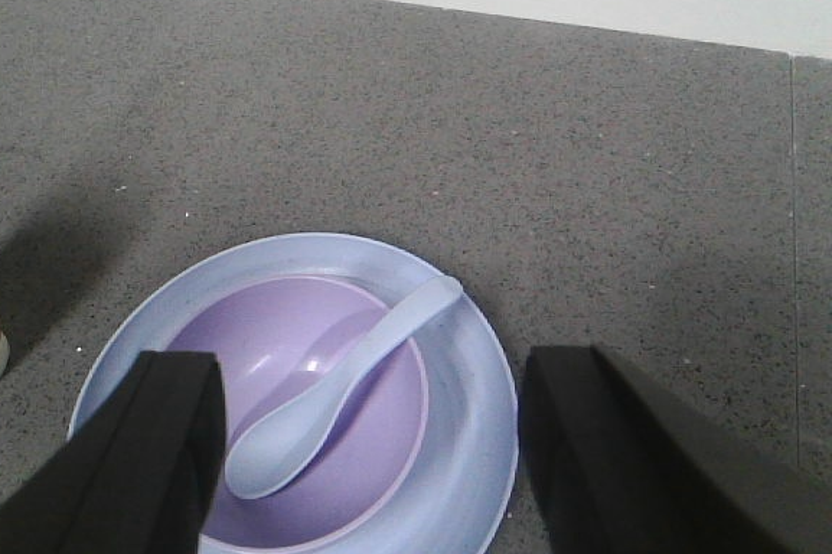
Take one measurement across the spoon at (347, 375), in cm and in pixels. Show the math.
Real size ≈ 15.1 cm
Opposite edges: (232, 491), (448, 275)
Size in pixels = √((448 - 232)² + (491 - 275)²) = 305 px
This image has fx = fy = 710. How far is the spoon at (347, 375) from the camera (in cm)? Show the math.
Depth = focal length × real size / size in pixels = 710 × 15.1 / 305 = 35.2 cm
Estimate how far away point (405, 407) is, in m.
0.355
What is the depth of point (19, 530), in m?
0.075
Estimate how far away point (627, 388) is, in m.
0.099
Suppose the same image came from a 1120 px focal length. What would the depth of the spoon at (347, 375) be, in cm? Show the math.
Depth = focal length × real size / size in pixels = 1120 × 15.1 / 305 = 55.4 cm
